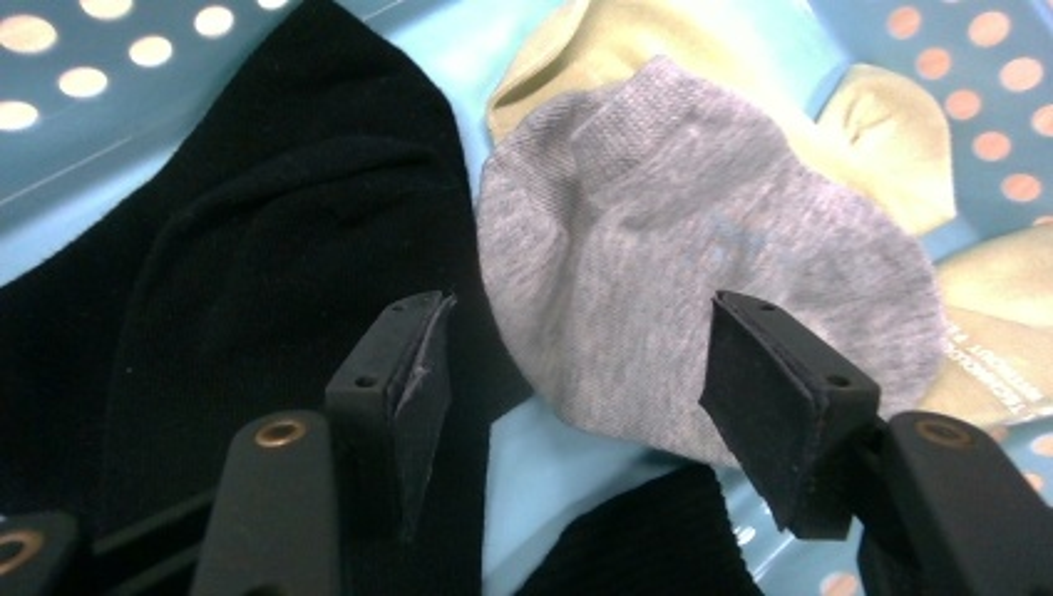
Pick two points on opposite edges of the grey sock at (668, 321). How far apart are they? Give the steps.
True size: about 7.9 cm
Edge pixels: (583, 426), (799, 160)
Size in the image = sqrt((799 - 583)^2 + (426 - 160)^2) = 343 px
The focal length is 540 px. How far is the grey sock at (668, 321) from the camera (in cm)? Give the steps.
Distance = focal length * true size / size in the image = 540 * 7.9 / 343 = 12.4 cm
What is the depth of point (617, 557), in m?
0.134
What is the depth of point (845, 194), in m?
0.125
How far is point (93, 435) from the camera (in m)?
0.107
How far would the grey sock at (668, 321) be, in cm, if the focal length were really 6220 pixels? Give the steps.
Distance = focal length * true size / size in the image = 6220 * 7.9 / 343 = 143.3 cm
